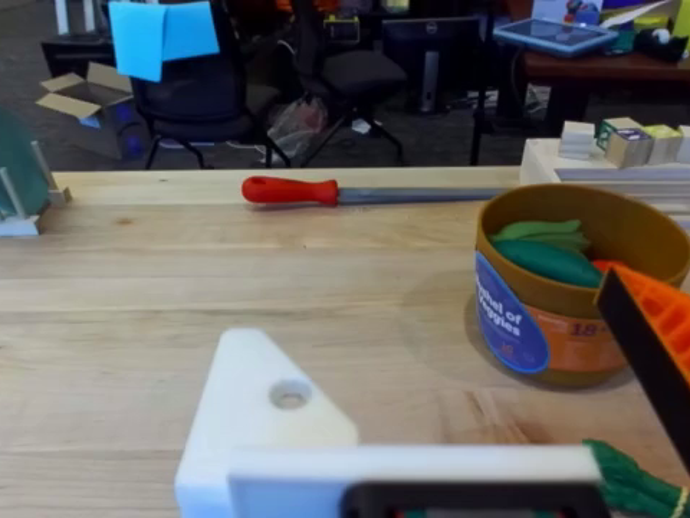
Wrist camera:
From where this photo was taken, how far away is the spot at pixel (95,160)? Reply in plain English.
It's about 113.8 inches away.
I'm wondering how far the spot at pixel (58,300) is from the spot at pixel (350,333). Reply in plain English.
My estimate is 10.4 inches.
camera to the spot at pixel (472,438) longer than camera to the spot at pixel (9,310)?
no
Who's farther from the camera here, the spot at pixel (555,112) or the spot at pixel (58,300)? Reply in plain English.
The spot at pixel (555,112), I'd say.
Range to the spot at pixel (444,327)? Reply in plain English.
That's 16.6 inches.
